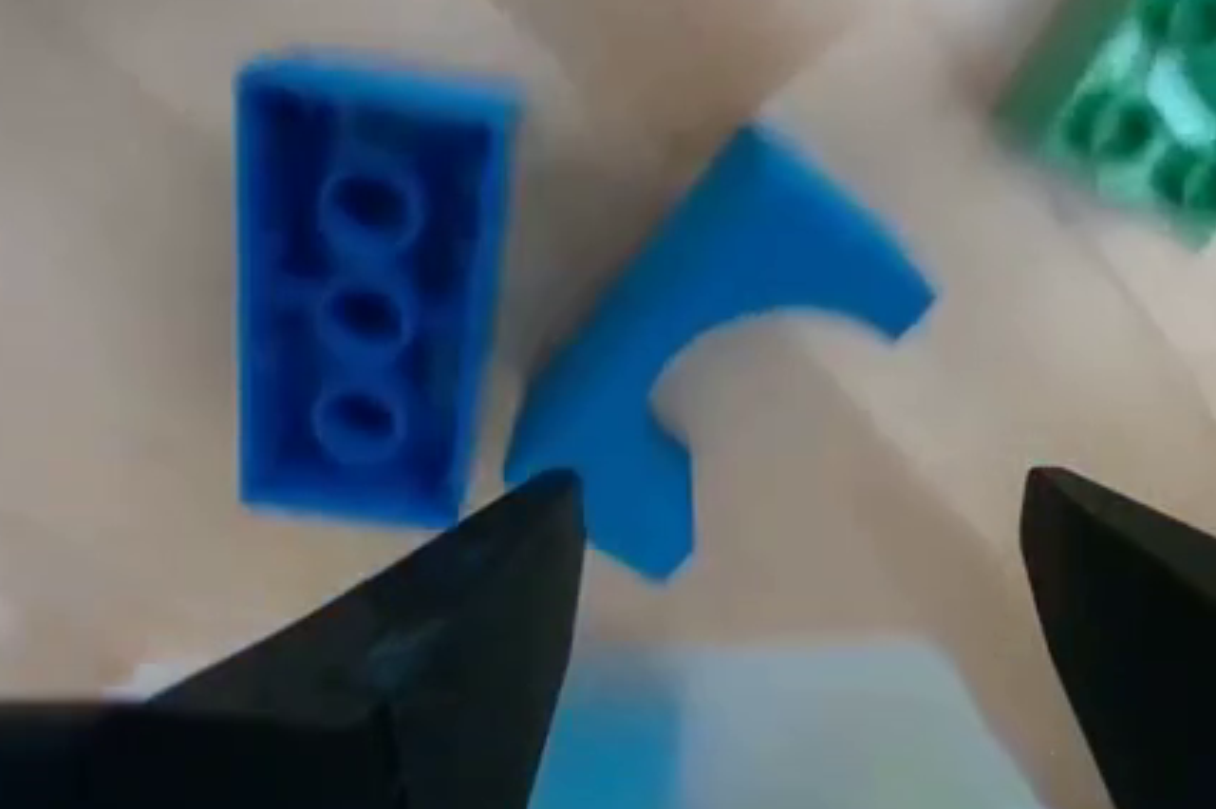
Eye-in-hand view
1. Width of the blue block at pixel <374, 143> greater than 1 centimetre?
Options: Yes | No
Yes
2. Camera-to-blue block at pixel <374, 143> range?
Options: 12.0 centimetres | 6.1 centimetres
12.0 centimetres
